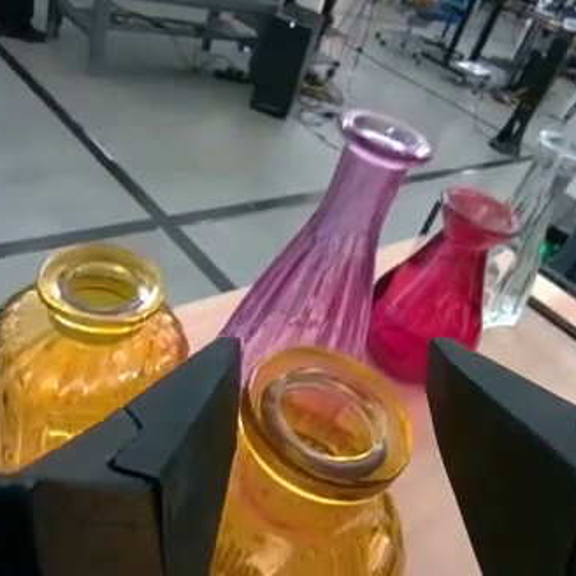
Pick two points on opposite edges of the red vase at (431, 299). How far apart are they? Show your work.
Real size ≈ 10.8 cm
Edges: (403, 381), (471, 189)
Size in the image = √((471 - 403)² + (381 - 189)²) = 204 px
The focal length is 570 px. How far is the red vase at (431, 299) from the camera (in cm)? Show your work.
Distance from the camera = focal length · real size / size in the image = 570 · 10.8 / 204 = 30.2 cm
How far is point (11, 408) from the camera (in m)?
0.16
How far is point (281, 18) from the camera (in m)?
3.35
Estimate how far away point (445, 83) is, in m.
5.20
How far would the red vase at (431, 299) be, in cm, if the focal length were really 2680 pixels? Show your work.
Distance from the camera = focal length · real size / size in the image = 2680 · 10.8 / 204 = 141.9 cm
